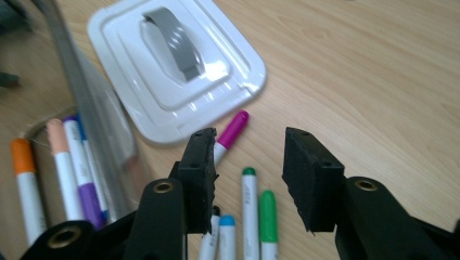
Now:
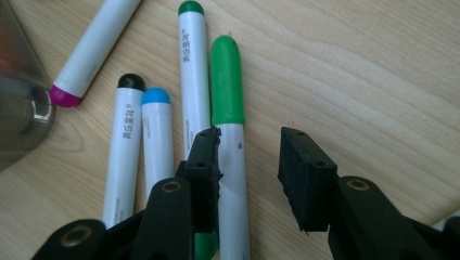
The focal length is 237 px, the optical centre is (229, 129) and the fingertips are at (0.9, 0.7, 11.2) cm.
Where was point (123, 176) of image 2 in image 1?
out of view
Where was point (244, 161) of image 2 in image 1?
out of view
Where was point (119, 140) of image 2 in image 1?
[207, 246]
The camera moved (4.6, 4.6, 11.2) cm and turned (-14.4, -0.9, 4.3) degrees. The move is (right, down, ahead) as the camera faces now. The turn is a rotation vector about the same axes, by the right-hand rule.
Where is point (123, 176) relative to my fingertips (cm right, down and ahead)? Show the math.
Match in image 1: out of view, so can't triangulate
Estimated depth: about 12.0 cm
Right of the camera = (x - centre x) * depth / focal length = (123 - 229) * 12.0 / 237 = -5.4 cm
Down from the camera = (y - centre y) * depth / focal length = (176 - 129) * 12.0 / 237 = 2.4 cm
From the fingertips = (right, down, depth) - fingertips = (-5.4, 2.4, 12.0) - (0.9, 0.7, 11.2) = (-6.3, 1.7, 0.8) cm
Between the fingers? no
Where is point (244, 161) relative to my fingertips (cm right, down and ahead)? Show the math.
Match in image 1: out of view, so can't triangulate
Estimated depth: about 11.9 cm
Right of the camera = (x - centre x) * depth / focal length = (244 - 229) * 11.9 / 237 = 0.8 cm
Down from the camera = (y - centre y) * depth / focal length = (161 - 129) * 11.9 / 237 = 1.6 cm
From the fingertips = (right, down, depth) - fingertips = (0.8, 1.6, 11.9) - (0.9, 0.7, 11.2) = (-0.1, 0.9, 0.7) cm
Between the fingers? maybe
